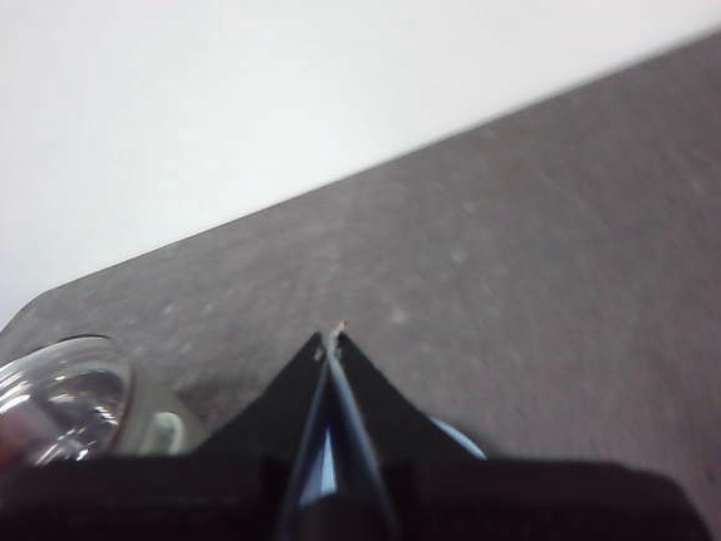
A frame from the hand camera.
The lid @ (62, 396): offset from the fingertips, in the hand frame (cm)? Left 22.8 cm; down 23.1 cm; forward 29.1 cm
